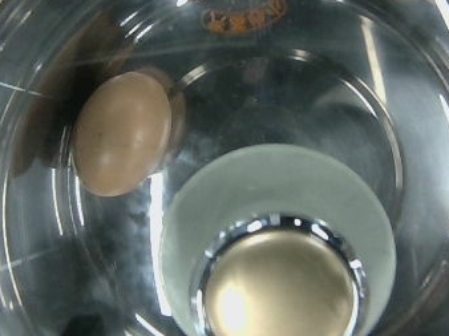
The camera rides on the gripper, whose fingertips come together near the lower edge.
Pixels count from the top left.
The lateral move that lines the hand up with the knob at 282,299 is 0.003m to the left.
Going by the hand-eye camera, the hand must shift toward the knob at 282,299 up.
